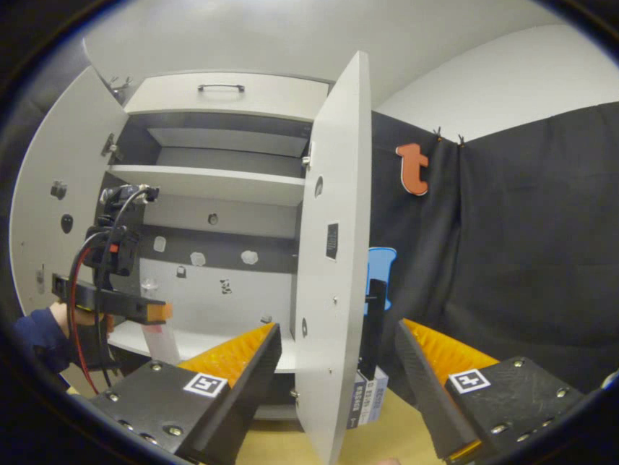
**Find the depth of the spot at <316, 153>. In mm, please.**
395 millimeters

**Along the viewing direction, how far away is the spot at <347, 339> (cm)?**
19.0 centimeters

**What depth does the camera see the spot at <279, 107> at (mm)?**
454 millimeters

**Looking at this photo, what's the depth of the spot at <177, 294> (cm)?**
62.7 centimeters

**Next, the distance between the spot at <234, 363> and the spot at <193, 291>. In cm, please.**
65.5 centimeters

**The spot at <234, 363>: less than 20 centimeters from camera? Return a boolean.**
True

